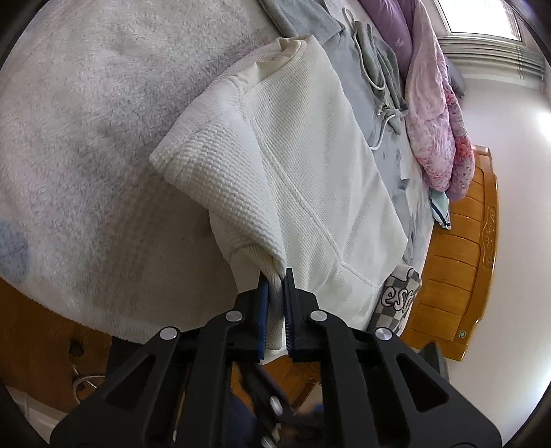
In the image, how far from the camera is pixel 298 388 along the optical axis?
4.029 feet

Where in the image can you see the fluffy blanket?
(86,121)

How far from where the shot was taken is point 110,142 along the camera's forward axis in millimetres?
115

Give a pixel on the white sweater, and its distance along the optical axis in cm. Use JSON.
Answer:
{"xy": [310, 165], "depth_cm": 20.7}

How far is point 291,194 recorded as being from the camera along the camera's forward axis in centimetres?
20.0

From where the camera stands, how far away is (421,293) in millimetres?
1111

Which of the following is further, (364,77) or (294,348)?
(364,77)

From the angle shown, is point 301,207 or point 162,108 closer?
point 162,108

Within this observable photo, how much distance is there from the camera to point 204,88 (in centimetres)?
15.6

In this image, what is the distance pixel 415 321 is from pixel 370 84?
1.388 m

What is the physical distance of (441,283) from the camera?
1.040 m

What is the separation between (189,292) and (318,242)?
0.513 feet

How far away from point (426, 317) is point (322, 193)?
138.2cm

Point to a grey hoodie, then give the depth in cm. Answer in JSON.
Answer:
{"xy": [375, 65], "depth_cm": 32.6}

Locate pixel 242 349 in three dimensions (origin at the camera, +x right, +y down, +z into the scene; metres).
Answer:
(-0.012, 0.047, 0.067)

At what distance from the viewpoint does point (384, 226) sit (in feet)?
1.316

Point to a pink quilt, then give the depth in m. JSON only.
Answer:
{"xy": [434, 114], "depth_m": 0.569}

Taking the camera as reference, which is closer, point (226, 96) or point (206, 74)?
point (226, 96)

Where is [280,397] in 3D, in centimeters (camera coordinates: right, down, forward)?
(0.3, 11.1, 9.9)

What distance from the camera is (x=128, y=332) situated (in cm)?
14.1

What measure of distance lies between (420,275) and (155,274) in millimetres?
1498
